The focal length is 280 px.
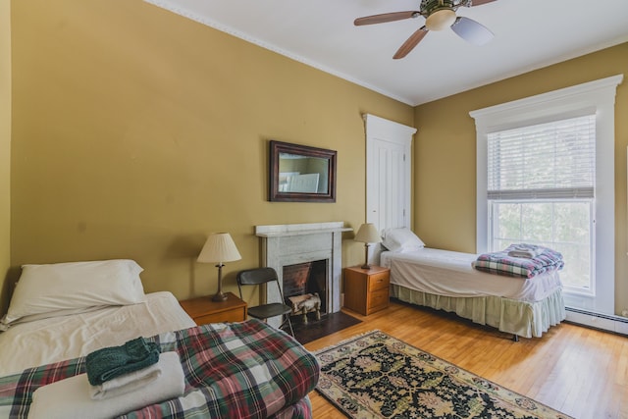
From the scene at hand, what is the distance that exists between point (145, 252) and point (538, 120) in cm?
456

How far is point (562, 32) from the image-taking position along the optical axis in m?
2.82

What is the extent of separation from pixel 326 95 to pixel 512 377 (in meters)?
3.39

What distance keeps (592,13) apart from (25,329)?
15.9 ft

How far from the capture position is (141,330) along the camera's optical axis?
162cm

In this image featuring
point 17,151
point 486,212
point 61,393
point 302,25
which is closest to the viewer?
point 61,393

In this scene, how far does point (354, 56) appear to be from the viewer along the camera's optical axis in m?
3.30

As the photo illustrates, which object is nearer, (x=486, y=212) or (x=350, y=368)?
(x=350, y=368)

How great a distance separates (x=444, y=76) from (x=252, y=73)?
2.52 metres

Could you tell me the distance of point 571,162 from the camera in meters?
3.26

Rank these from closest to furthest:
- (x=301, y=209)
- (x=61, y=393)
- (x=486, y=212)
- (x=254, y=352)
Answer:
1. (x=61, y=393)
2. (x=254, y=352)
3. (x=301, y=209)
4. (x=486, y=212)

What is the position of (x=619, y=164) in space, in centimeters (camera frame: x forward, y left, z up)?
(297, -319, 47)

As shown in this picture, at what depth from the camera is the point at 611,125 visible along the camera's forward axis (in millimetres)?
3012

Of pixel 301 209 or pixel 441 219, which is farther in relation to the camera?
pixel 441 219

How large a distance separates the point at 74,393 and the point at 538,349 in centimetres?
344

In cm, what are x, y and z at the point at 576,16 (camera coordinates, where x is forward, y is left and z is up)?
(257, -237, 174)

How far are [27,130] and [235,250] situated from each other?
164cm

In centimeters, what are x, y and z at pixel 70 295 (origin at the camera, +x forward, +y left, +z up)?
(179, 154, -54)

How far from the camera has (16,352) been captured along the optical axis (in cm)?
137

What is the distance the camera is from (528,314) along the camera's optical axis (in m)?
2.77

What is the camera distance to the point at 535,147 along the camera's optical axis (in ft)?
11.7

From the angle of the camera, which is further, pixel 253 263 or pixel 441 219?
pixel 441 219

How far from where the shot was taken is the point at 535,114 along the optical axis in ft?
11.6
